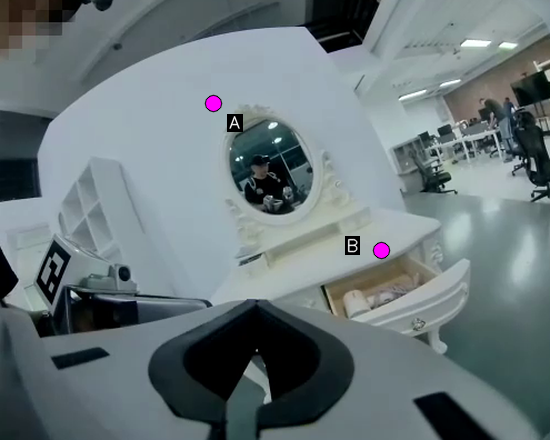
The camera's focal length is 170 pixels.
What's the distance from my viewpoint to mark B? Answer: 52.7 centimetres
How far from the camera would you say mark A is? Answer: 86.0 centimetres
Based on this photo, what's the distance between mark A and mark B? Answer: 114.7 centimetres
